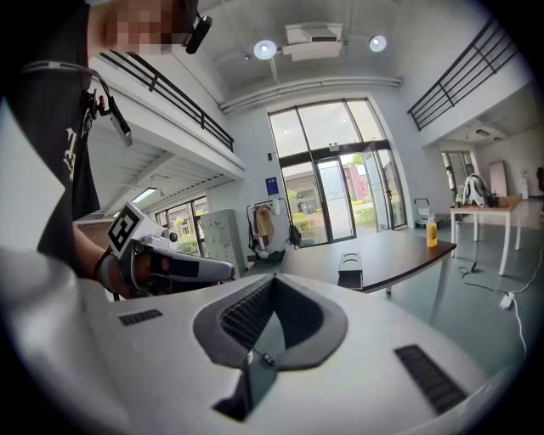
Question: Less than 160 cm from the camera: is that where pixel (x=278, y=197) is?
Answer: No

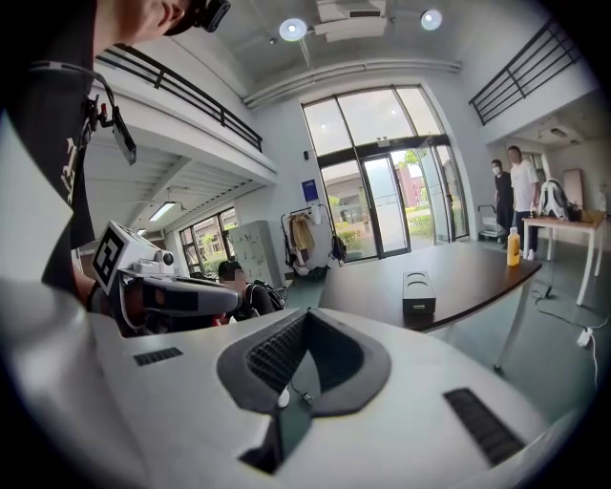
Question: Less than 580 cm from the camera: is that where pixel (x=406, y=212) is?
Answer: Yes

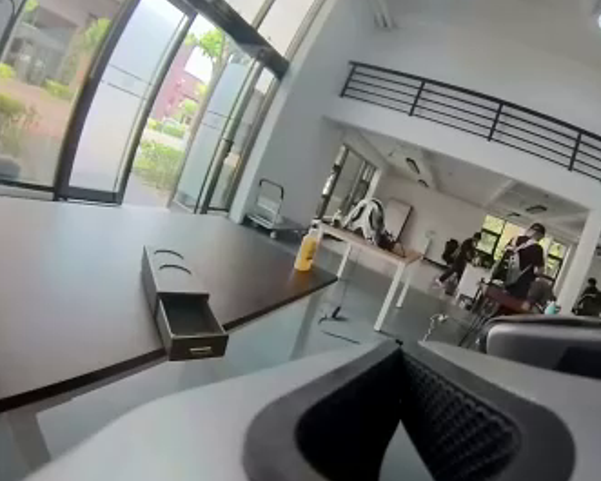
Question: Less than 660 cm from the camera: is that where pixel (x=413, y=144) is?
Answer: Yes

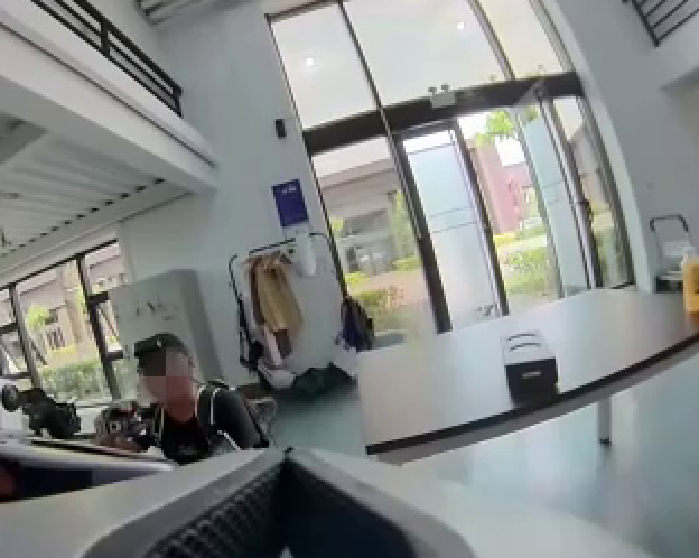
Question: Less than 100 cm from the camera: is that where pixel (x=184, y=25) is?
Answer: No

